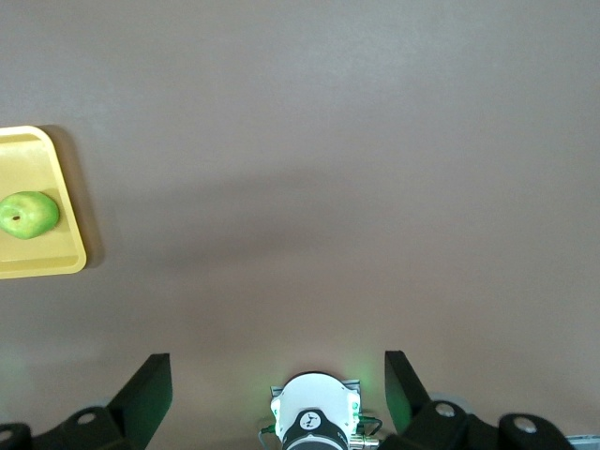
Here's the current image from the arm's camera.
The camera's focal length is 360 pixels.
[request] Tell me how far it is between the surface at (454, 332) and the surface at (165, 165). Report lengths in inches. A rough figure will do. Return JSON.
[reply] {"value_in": 25}
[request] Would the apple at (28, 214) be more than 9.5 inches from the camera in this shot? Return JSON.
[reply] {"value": true}
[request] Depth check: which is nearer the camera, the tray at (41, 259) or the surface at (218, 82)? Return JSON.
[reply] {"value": "surface at (218, 82)"}
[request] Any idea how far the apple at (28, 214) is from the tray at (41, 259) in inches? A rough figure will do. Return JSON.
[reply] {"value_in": 5}
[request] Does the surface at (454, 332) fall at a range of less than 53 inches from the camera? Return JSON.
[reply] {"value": true}
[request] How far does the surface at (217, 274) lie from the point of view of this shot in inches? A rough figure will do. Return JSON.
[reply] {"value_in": 27}
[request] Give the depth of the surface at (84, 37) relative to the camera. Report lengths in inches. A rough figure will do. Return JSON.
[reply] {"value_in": 22}
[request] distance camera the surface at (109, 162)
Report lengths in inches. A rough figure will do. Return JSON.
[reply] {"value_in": 25}
